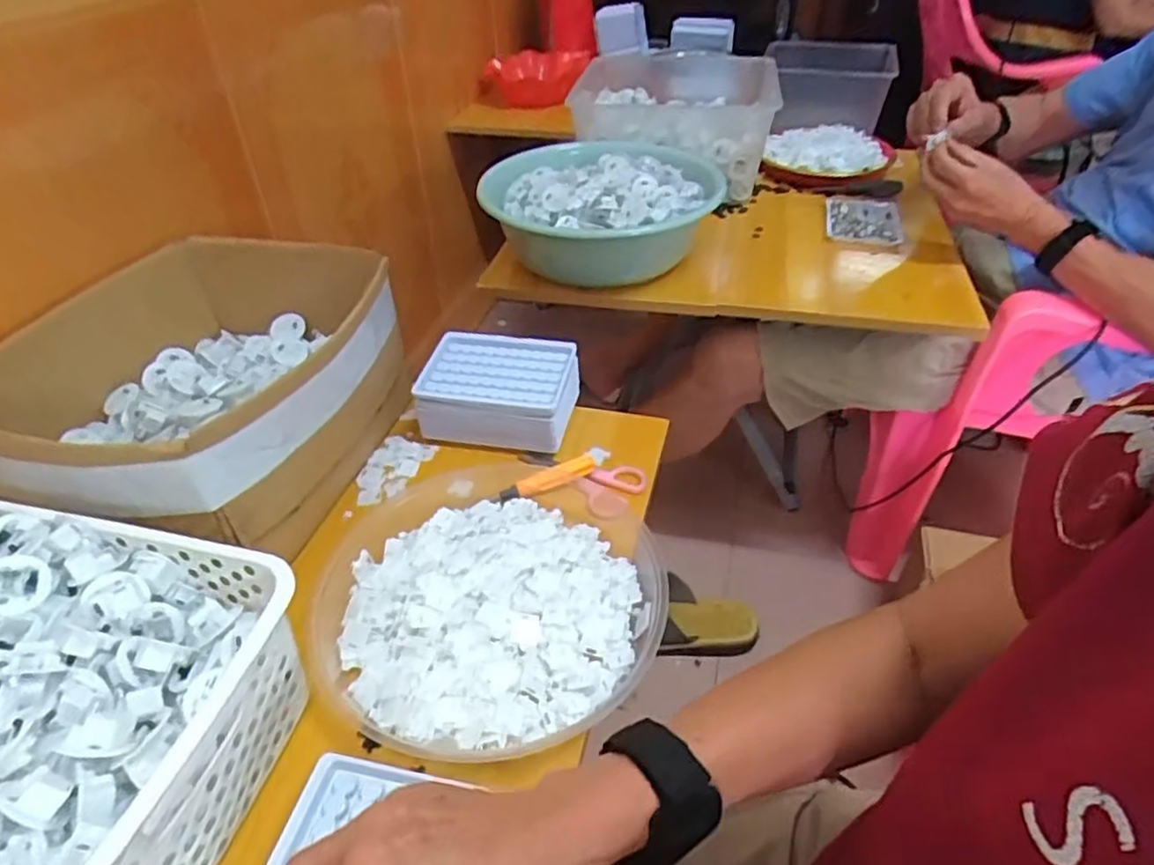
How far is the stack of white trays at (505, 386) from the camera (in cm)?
64.6
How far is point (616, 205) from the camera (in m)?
0.826
